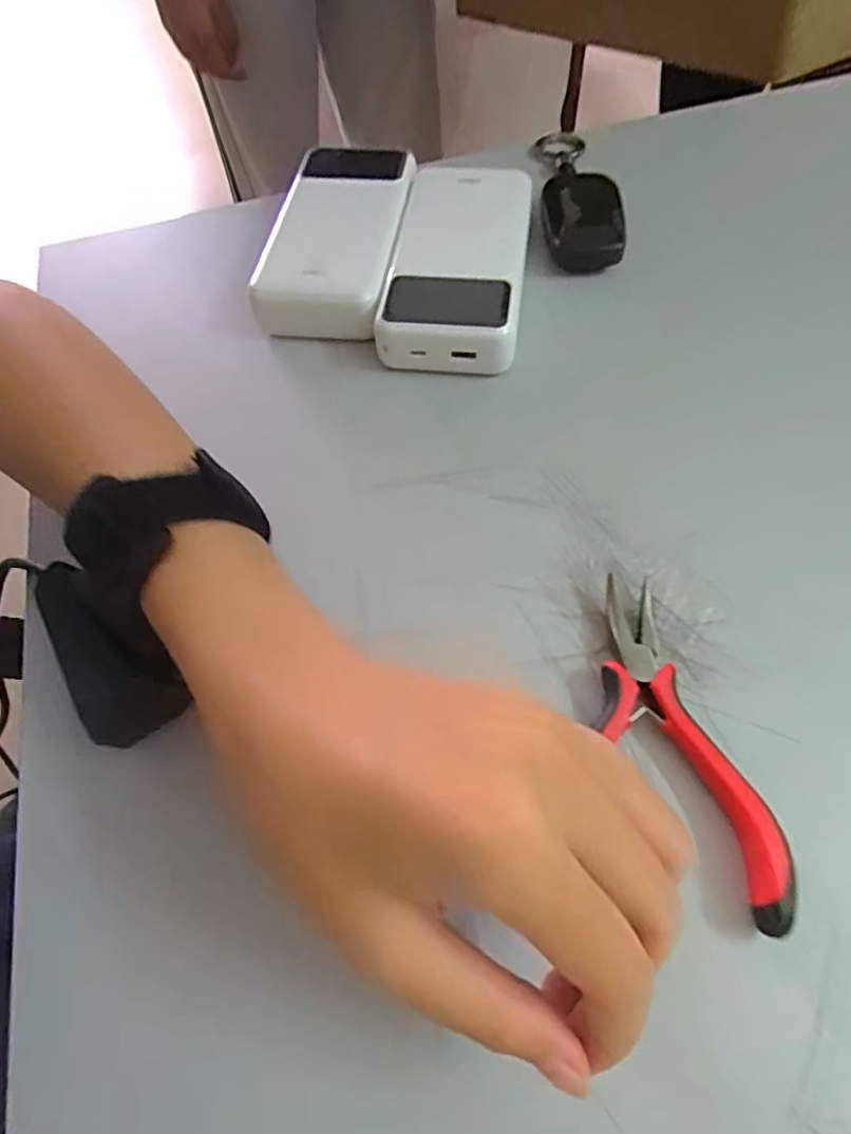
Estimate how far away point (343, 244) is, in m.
0.341
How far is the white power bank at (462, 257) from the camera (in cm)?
34.2
